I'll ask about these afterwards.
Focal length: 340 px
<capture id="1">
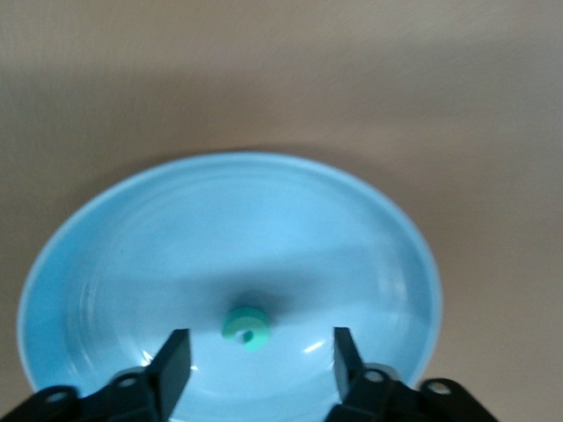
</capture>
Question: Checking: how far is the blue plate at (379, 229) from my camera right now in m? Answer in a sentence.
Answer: The distance between the lens and the blue plate at (379, 229) is 0.172 m.

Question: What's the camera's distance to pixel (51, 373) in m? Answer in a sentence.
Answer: From the viewpoint of this photo, pixel (51, 373) is 0.163 m away.

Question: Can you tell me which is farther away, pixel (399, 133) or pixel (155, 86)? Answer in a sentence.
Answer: From the camera's viewpoint, the farther of pixel (399, 133) and pixel (155, 86) is pixel (399, 133).

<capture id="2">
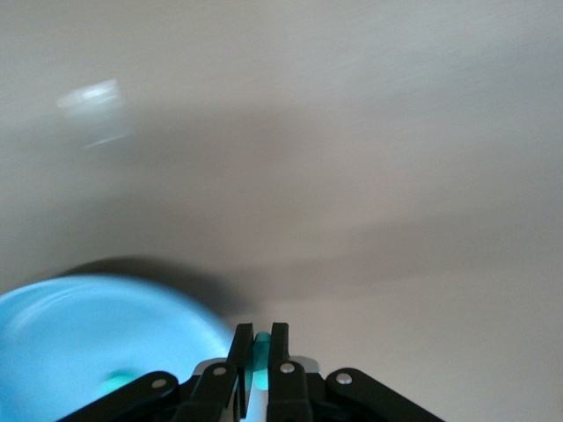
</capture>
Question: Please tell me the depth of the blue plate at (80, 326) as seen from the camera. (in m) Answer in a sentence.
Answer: From the lens, the blue plate at (80, 326) is about 0.232 m away.

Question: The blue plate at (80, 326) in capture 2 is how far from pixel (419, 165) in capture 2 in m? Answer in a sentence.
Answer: Measured in 3D, the distance from pixel (419, 165) in capture 2 to the blue plate at (80, 326) in capture 2 is 0.246 m.

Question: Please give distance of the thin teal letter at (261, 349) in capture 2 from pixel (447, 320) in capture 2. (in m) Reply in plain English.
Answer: Straight-line distance, the thin teal letter at (261, 349) in capture 2 to pixel (447, 320) in capture 2: 0.157 m.

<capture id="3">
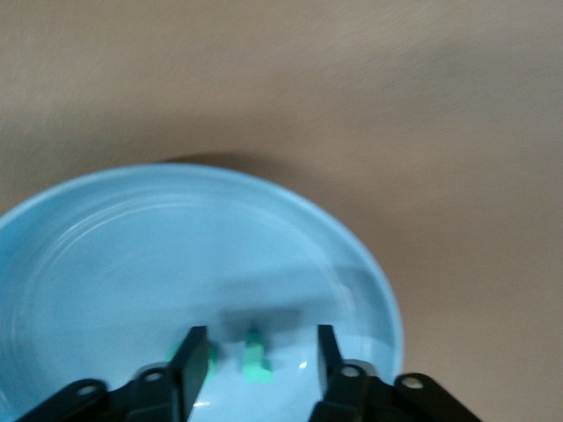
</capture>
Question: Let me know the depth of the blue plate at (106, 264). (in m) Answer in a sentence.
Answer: From the look of it, the blue plate at (106, 264) is 0.152 m from the camera.

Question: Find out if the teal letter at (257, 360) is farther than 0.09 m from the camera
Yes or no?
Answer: yes

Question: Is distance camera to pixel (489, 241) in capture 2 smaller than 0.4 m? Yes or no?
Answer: yes

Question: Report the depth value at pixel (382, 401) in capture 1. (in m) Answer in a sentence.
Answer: The camera's distance to pixel (382, 401) in capture 1 comes out to 0.099 m.

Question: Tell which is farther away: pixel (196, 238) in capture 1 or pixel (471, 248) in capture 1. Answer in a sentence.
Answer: Between pixel (196, 238) in capture 1 and pixel (471, 248) in capture 1, the object deeper in the scene is pixel (471, 248) in capture 1.

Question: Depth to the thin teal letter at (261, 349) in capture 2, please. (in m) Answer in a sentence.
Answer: Along the camera's viewing axis, the thin teal letter at (261, 349) in capture 2 is 0.146 m out.

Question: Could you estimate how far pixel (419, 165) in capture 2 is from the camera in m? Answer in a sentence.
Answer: Pixel (419, 165) in capture 2 has a depth from the camera of 0.201 m.

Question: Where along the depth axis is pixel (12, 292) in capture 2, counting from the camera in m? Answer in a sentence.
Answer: The range from the camera to pixel (12, 292) in capture 2 is 0.209 m.

